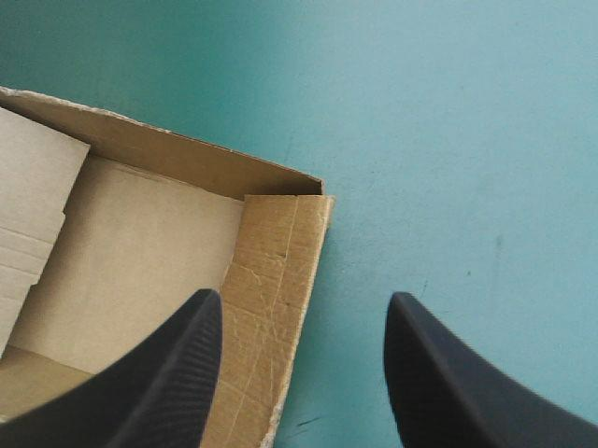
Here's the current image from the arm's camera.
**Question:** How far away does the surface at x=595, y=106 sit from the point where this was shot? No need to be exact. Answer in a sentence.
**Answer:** I'd say 0.41 m.

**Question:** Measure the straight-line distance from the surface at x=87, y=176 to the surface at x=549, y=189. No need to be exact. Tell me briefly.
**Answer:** Best guess: 0.40 m.

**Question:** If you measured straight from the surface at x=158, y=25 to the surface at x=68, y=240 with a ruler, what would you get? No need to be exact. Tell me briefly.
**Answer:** Around 0.22 m.

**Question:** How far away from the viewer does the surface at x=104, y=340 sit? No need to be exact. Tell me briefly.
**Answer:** Depth: 0.37 m.

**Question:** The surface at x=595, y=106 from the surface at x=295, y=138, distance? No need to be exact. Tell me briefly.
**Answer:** Best guess: 0.26 m.

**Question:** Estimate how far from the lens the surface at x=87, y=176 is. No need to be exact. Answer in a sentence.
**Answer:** That's 0.41 m.

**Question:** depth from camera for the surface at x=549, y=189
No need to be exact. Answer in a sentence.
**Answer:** It's about 0.39 m away.

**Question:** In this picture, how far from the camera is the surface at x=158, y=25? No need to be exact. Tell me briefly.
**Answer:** Around 0.45 m.

